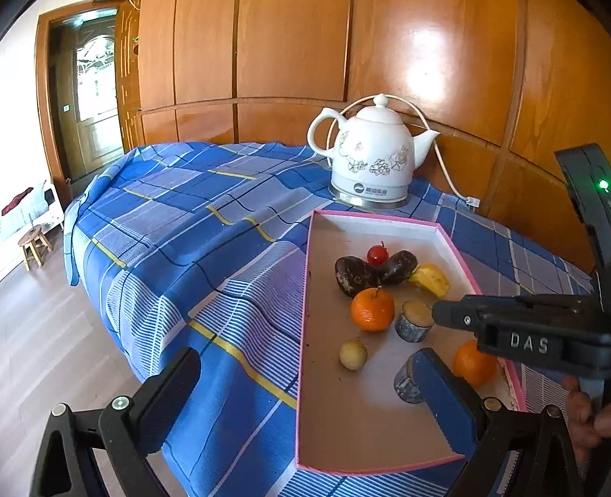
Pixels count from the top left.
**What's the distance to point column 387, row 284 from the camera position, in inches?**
around 10.2 in

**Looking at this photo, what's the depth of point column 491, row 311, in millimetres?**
around 108 mm

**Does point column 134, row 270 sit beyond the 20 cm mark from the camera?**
yes

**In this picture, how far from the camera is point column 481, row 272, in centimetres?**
around 29.9 cm

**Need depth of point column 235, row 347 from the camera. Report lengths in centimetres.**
around 18.3 cm

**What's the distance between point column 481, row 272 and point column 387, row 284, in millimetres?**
around 167 mm

